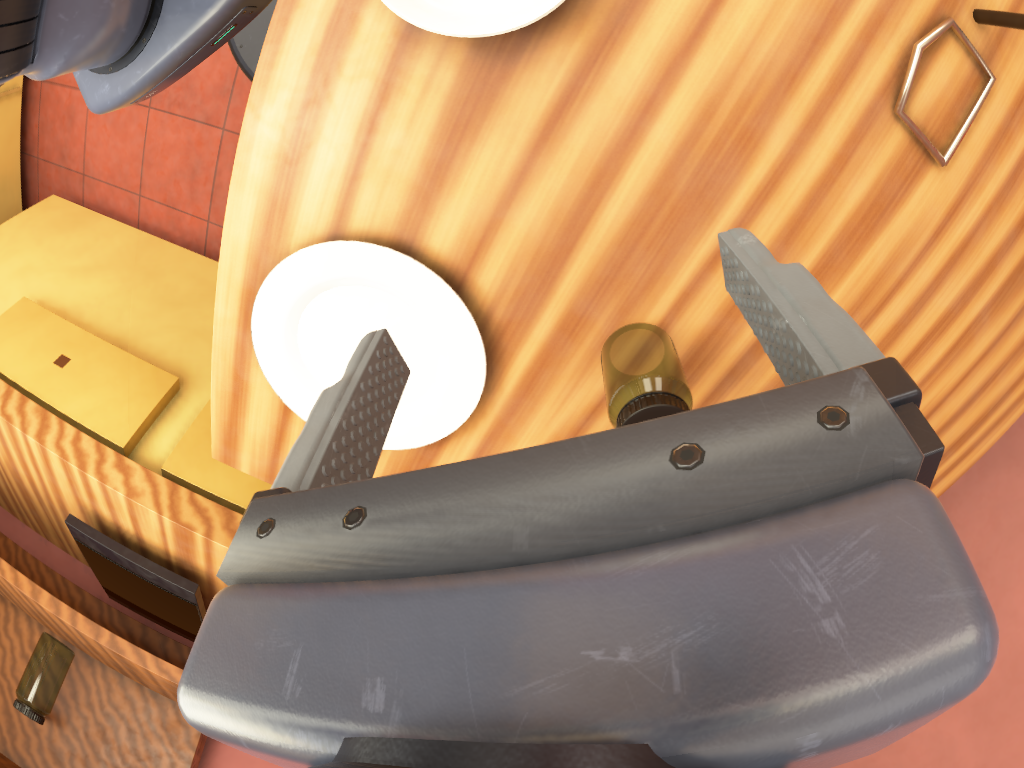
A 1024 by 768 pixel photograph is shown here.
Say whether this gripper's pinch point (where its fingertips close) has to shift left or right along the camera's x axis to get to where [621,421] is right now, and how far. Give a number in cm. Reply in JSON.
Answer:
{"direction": "right", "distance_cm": 7.5}

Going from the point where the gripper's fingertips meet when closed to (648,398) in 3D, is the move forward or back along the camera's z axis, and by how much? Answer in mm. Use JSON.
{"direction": "forward", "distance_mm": 224}

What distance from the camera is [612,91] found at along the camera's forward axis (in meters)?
0.332

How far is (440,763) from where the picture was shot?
1.35 inches

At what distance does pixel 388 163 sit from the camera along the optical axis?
1.246 feet

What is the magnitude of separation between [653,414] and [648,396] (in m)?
0.015

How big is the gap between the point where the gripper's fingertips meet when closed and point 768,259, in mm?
68

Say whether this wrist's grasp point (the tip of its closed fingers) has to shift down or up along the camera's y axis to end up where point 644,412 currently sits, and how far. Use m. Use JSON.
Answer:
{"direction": "down", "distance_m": 0.047}

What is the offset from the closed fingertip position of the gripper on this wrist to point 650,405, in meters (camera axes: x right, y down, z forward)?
(0.095, 0.042, 0.216)

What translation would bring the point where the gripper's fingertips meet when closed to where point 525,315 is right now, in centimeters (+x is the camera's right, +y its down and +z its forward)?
(0.0, -4.0, 31.1)

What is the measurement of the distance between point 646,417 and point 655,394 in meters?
0.020

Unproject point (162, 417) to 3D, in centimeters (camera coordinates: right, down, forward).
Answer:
(-79.1, 7.6, 91.0)

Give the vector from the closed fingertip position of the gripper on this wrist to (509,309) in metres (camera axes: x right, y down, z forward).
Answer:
(-0.015, -0.046, 0.308)

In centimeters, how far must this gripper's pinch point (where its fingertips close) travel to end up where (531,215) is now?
27.7

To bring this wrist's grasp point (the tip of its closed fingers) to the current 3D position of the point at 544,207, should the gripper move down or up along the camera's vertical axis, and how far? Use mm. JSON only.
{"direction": "up", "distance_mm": 125}

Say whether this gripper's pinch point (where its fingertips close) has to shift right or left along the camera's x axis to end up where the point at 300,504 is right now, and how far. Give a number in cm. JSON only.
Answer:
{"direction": "left", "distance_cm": 5.0}

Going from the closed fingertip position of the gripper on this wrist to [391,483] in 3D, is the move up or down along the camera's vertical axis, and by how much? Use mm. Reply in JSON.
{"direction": "down", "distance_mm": 41}

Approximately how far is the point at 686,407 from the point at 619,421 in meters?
0.056

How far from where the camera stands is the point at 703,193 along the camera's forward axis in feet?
1.235

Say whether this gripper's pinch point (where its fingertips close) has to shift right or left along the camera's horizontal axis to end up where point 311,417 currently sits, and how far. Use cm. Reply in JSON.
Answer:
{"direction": "left", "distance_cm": 7.0}
